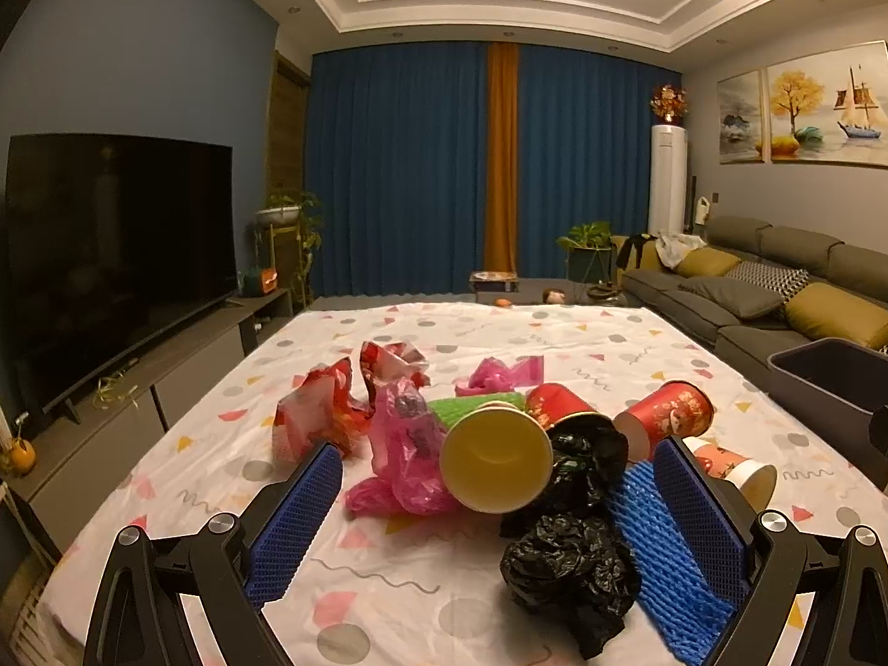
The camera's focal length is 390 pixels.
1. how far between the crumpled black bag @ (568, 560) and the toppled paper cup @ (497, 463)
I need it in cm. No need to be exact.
8 centimeters
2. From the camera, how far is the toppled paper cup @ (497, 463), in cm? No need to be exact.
Roughly 23 centimeters from the viewpoint.
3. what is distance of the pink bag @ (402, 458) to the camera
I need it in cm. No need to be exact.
Maybe 25 centimeters.
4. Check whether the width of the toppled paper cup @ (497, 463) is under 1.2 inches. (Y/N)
N
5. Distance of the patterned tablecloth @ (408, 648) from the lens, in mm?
It's about 160 millimeters away.
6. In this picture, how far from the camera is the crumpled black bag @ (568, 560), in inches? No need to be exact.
Roughly 7 inches from the viewpoint.
